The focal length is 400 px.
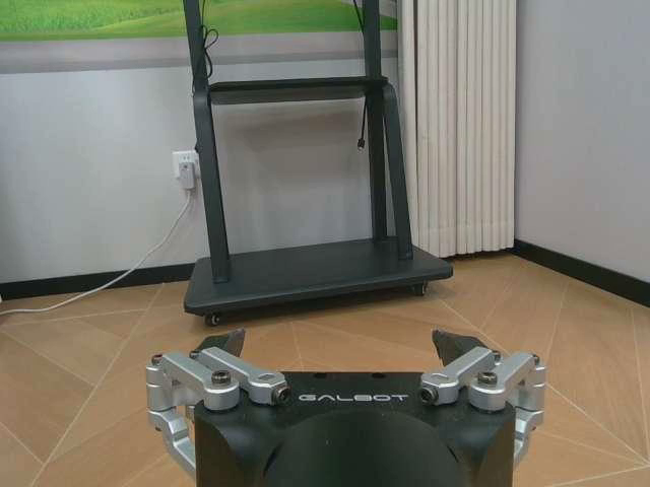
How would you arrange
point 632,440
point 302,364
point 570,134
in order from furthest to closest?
point 570,134, point 302,364, point 632,440

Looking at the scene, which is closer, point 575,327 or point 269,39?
point 575,327

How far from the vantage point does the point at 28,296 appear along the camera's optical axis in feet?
4.242

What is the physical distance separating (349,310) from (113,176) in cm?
86.7

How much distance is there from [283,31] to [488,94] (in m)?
0.673

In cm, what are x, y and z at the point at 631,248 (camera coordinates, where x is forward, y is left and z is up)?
(98.1, -77.3, -0.3)

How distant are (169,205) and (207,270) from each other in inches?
11.86

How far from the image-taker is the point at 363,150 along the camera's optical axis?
1374mm

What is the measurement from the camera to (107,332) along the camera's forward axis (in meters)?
1.001

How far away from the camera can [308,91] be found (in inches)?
43.20

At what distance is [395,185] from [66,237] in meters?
1.058

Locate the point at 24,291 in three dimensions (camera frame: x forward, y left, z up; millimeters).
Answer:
(1289, 965, -147)

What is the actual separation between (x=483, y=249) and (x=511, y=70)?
57.6cm

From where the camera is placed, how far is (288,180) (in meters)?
1.354

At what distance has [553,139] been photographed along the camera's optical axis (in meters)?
1.174

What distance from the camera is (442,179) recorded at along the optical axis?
127.9 cm

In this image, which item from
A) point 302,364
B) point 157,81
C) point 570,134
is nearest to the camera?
point 302,364

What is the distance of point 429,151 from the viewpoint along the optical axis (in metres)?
1.255

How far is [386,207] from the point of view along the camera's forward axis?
1399 millimetres

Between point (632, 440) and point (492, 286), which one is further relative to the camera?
point (492, 286)

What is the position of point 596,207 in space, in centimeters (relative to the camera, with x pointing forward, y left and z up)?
(106.1, -74.3, 10.6)

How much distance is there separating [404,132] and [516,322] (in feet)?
2.179
